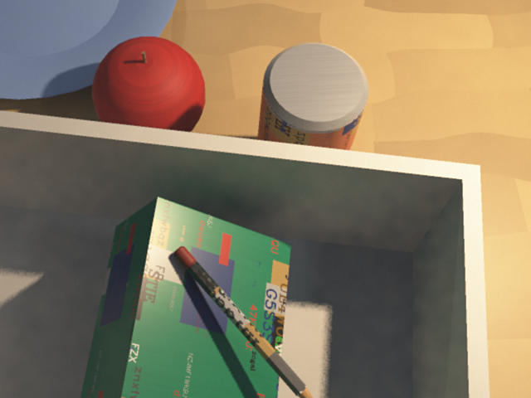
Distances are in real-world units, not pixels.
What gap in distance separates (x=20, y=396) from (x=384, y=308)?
9.91 inches

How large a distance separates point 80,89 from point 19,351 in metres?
0.213

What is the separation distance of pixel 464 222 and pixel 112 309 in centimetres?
21.0

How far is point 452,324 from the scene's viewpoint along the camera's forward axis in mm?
400

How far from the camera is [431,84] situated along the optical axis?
0.588m

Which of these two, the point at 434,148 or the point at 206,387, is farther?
the point at 434,148

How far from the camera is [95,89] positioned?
50.1cm

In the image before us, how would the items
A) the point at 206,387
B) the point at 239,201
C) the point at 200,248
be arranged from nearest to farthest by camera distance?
the point at 206,387
the point at 200,248
the point at 239,201

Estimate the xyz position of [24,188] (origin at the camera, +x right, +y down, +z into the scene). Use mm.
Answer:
(-165, -7, 484)

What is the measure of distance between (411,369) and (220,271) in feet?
0.517

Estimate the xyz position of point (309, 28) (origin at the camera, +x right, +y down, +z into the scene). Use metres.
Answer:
(0.038, -0.147, 0.606)

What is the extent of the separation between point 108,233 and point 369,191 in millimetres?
195

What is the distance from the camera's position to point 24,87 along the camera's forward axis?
0.544 m

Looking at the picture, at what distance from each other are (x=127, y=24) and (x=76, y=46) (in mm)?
45

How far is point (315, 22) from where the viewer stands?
0.610 meters

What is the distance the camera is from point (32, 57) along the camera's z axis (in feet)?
1.872

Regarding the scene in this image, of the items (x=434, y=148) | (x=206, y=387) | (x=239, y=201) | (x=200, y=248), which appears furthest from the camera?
(x=434, y=148)

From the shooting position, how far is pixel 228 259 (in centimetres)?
42.7

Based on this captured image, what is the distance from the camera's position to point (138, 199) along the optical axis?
0.482 m

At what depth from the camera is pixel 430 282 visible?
0.460m

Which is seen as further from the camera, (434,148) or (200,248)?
(434,148)

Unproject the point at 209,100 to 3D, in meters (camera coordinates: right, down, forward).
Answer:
(-0.045, -0.079, 0.568)
